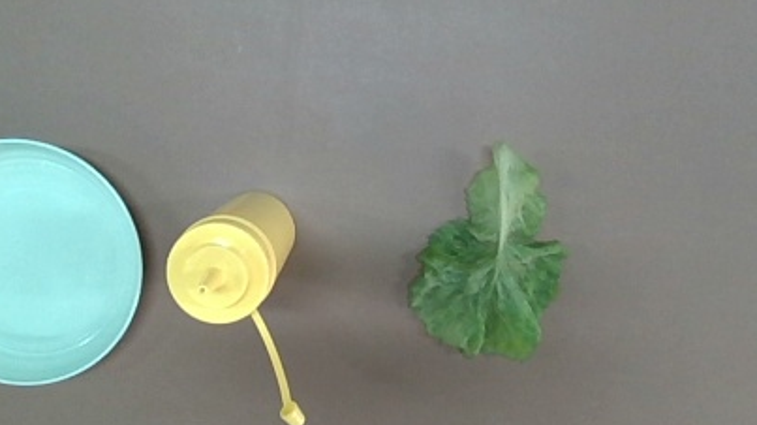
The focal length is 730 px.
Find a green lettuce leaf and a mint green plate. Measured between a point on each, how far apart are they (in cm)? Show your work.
Green lettuce leaf: at (481, 292), depth ≈ 57.7 cm
Mint green plate: at (17, 249), depth ≈ 58.8 cm
Gap across the image ≈ 37.6 cm
Depth gap = 58.8 − 57.7 = 1.1 cm
Distance = √(gap across the image² + depth gap²) = √(37.6² + 1.1²) = 37.6 cm
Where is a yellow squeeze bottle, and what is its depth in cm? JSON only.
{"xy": [226, 260], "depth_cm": 41.8}
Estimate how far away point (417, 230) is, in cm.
58.7
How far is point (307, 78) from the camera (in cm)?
57.5
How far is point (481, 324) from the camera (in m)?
0.584
